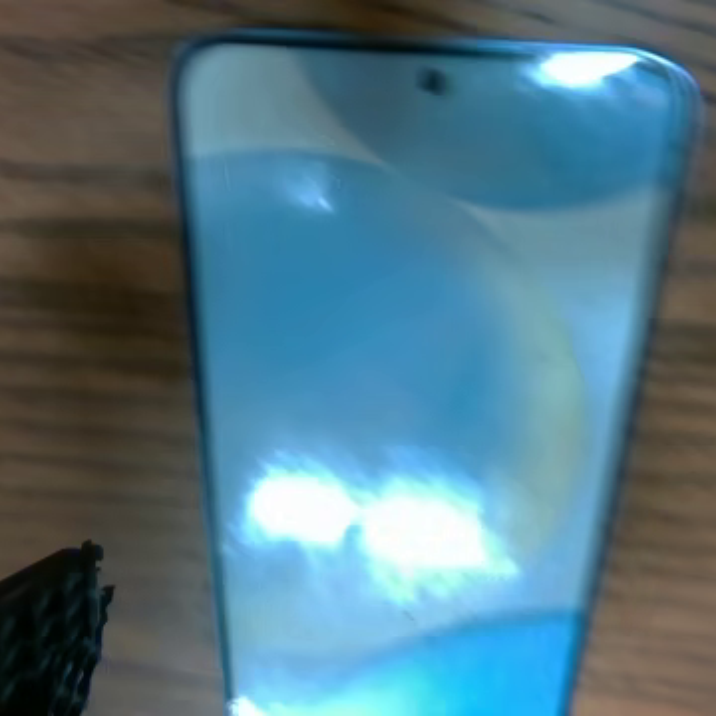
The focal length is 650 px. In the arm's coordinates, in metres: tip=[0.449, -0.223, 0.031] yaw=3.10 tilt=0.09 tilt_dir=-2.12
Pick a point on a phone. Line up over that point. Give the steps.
Phone: at (434, 181)
Where the gripper would land: (403, 477)
Gap right in the image ≈ 0.005 m
Gap up in the image ≈ 0.055 m
Image right, in the arm's axes = (cos(yaw), sin(yaw)) = (cos(3.10), sin(3.10)) = (-0.999, 0.042)
Image up, in the arm's axes = (-sin(yaw), cos(yaw)) = (-0.042, -0.999)
Move = gap right · image right + gap up · image up = 0.005 · (-0.999, 0.042) + 0.055 · (-0.042, -0.999) = (-0.007, -0.055) m
Goal = tip + move = (0.449, -0.223) + (-0.007, -0.055) = (0.442, -0.278) m
Length of the move = √((-0.007)² + (-0.055)²) = 0.055 m
Lined up before moving (within 0.02 m)? 0.055 ≥ 0.02, so no
